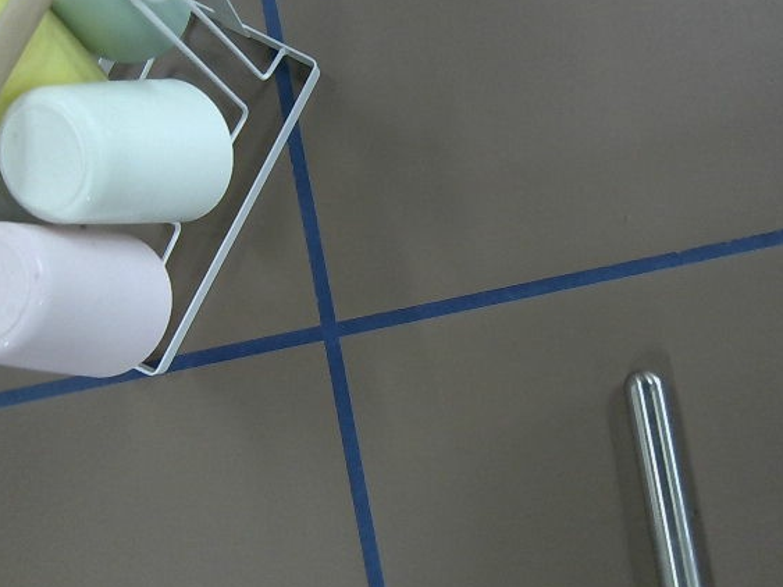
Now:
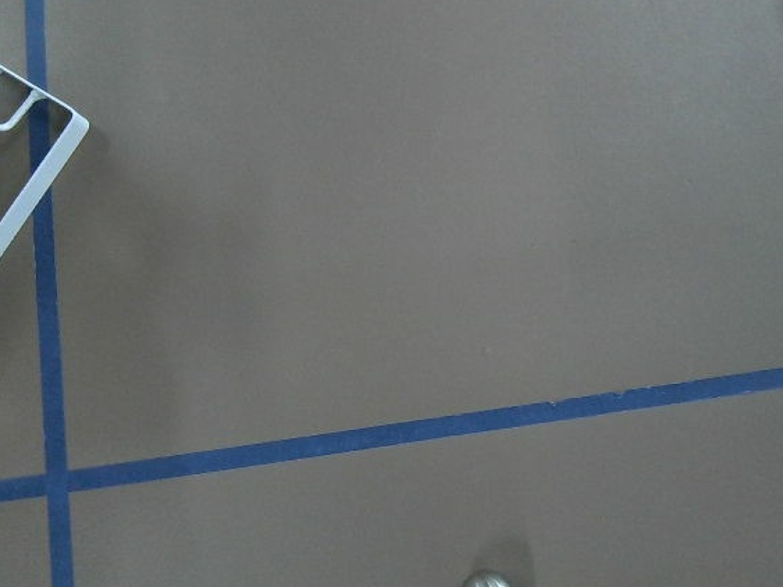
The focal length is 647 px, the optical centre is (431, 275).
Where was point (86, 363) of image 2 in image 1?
[340, 246]
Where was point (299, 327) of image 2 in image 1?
[489, 210]
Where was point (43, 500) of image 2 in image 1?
[322, 343]
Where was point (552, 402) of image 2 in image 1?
[678, 251]
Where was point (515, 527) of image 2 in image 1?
[657, 341]
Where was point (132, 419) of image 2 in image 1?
[377, 283]
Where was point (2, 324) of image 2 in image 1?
[275, 223]
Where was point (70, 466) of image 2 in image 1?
[337, 319]
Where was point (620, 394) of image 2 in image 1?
[728, 242]
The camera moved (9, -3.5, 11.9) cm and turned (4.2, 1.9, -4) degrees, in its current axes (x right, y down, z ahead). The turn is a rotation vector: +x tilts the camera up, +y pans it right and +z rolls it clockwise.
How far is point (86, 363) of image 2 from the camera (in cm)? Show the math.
Match in image 1: (340, 246)
Lens distortion: small
Without the rotation = (340, 246) rotated by (-4.2, -1.9, 4) degrees = (319, 286)
Shift in x = 319 - 86 = 233 px
Pixels from centre = 319 - 431 = -112 px
Depth = (focal length × move right - pixels from centre × move ahead) / shift = (647 × 9 - (-112) × 11.9) / 233 = (5823 - (-1332.8)) / 233 = 7155.8 / 233 = 30.7 cm
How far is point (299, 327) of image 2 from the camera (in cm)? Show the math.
Match in image 1: (489, 210)
Lens distortion: small
Without the rotation = (489, 210) rotated by (-4.2, -1.9, 4) degrees = (470, 261)
Shift in x = 470 - 299 = 171 px
Pixels from centre = 470 - 431 = 39 px
Depth = (focal length × move right - pixels from centre × move ahead) / shift = (647 × 9 - 39 × 11.9) / 171 = (5823 - 464.1) / 171 = 5358.9 / 171 = 31.3 cm
